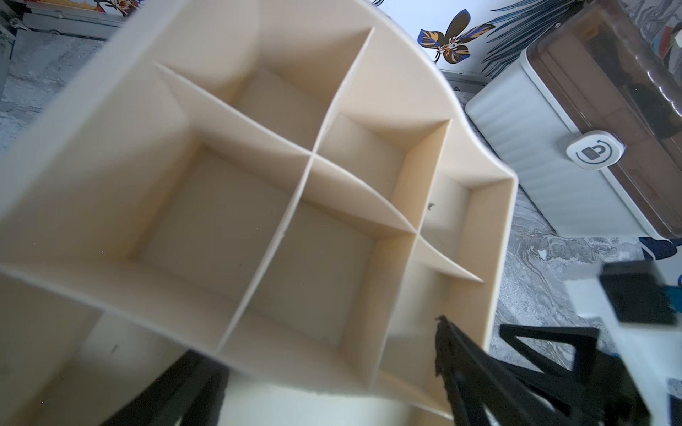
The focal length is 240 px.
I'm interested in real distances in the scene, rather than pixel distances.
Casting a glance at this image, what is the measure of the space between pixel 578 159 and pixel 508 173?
13.32 inches

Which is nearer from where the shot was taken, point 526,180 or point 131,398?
point 131,398

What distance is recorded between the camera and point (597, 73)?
305mm

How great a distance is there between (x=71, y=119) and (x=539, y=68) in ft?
1.574

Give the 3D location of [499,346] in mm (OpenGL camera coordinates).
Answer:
(268, -221, -387)

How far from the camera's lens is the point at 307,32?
10.9 centimetres

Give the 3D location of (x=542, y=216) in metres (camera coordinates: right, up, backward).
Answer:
(0.408, -0.027, -0.469)

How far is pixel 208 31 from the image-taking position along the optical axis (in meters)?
0.091

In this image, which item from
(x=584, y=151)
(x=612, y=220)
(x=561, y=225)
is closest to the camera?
(x=584, y=151)

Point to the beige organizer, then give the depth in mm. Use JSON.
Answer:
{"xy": [494, 240], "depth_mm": 130}

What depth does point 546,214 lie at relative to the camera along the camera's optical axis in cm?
46.0

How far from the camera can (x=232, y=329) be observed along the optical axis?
0.083 meters

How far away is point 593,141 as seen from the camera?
0.326 meters

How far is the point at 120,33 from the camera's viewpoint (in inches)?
2.87

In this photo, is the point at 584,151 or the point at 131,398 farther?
the point at 584,151

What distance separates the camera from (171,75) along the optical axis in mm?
82

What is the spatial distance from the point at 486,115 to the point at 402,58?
1.371 ft

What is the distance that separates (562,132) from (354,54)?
414 millimetres
